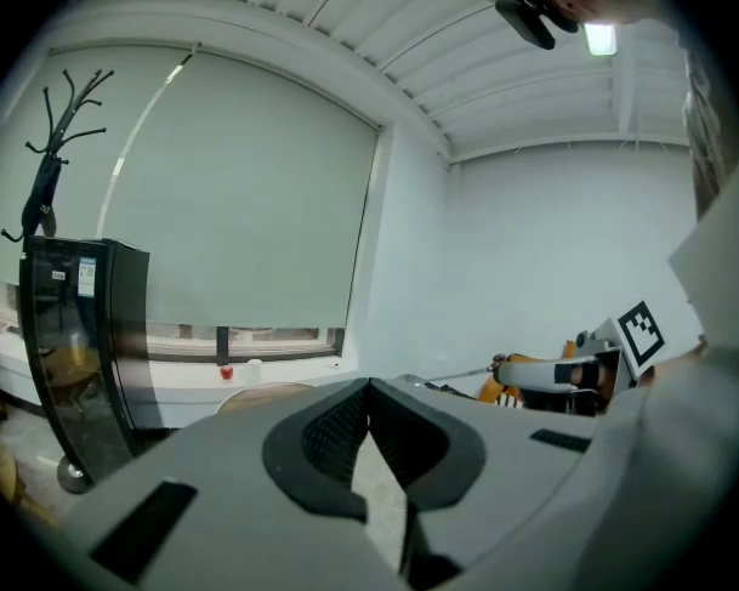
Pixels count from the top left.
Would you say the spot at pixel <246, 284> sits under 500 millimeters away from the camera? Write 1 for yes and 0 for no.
0

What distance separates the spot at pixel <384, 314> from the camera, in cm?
147.5

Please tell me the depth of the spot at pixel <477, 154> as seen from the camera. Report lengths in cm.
161.0

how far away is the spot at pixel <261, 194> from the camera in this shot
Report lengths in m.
0.950

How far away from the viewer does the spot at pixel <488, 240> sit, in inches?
65.3

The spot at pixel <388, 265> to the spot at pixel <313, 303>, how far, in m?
0.651

